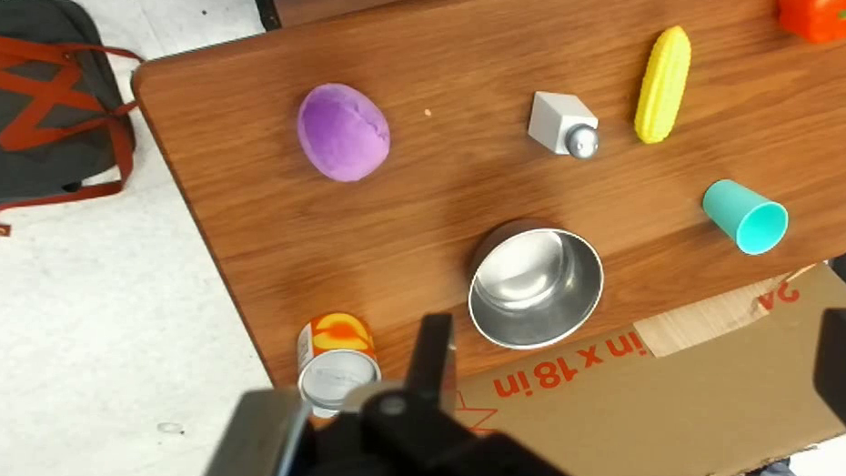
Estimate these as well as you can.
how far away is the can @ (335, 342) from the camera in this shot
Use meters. approximately 0.538 m
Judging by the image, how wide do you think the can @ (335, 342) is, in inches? approximately 2.4 in
